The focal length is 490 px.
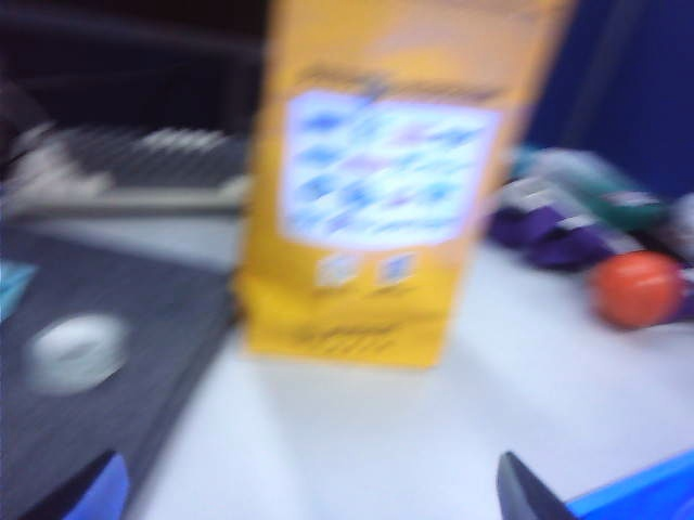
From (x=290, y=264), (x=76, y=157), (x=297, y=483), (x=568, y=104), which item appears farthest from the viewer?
(x=568, y=104)

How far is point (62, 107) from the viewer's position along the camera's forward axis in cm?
55.1

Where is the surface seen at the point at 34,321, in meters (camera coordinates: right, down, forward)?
(-0.205, 0.038, 0.315)

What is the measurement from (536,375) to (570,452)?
0.079 metres

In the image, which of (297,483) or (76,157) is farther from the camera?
(76,157)

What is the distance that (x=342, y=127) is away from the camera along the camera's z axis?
0.897 feet

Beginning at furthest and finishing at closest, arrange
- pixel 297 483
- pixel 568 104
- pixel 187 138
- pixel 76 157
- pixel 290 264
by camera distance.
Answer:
pixel 568 104 → pixel 187 138 → pixel 76 157 → pixel 290 264 → pixel 297 483

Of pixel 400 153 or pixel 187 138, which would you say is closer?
pixel 400 153

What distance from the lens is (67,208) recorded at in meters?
0.481

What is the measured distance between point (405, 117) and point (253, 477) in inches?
8.64

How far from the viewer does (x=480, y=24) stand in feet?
0.850

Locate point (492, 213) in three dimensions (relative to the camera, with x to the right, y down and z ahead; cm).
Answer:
(18.0, -6.2, 64.8)

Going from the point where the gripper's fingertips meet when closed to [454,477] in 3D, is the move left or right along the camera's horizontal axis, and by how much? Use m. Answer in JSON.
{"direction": "right", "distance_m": 0.070}

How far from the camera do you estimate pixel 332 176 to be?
0.942 ft

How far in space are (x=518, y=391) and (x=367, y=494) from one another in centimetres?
16.4

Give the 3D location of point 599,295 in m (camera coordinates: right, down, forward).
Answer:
(0.246, 0.034, 0.502)

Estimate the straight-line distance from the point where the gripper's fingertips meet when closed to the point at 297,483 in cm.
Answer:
20.4

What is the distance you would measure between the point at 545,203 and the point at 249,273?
16.77 inches

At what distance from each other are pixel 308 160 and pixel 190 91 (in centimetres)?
44.4

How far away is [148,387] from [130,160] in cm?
32.8

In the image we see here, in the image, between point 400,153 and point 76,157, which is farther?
point 76,157

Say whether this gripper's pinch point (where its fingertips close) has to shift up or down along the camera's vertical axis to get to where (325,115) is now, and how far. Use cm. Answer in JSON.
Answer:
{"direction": "up", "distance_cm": 11.8}

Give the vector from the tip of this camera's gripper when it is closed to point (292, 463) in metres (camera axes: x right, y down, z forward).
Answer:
(-0.028, 0.080, 0.194)

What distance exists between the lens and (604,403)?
395 millimetres

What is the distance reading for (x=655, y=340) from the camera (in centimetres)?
49.9

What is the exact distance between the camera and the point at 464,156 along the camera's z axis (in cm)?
30.2

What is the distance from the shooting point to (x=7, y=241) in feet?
1.293
